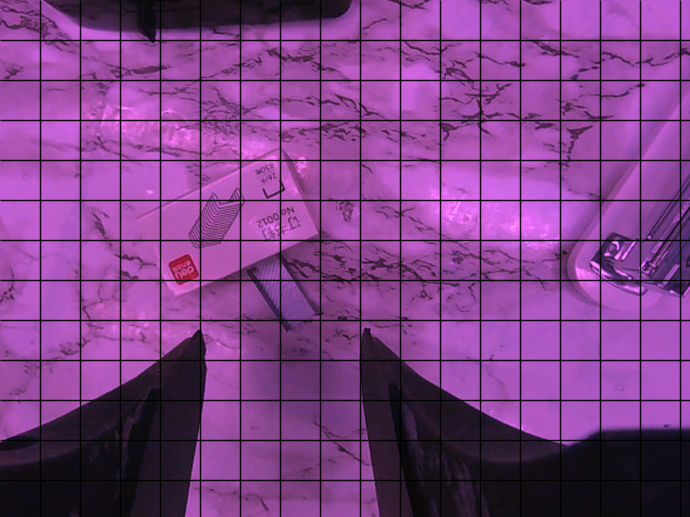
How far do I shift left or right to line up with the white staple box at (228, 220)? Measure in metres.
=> 0.02 m to the left
